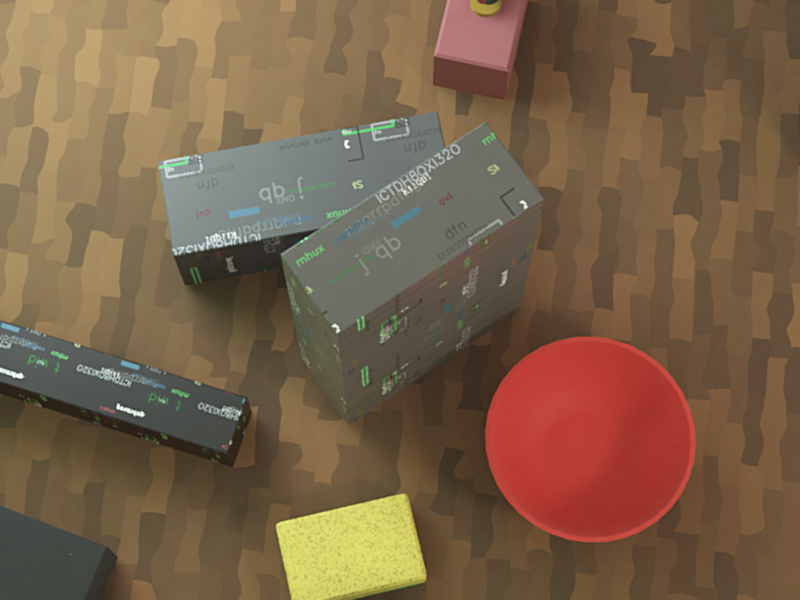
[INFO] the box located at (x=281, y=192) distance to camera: 1.21 m
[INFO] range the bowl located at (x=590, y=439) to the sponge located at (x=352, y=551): 0.18 m
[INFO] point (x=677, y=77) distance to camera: 1.30 m
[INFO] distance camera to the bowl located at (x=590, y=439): 1.22 m
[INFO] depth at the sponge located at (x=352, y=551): 1.18 m
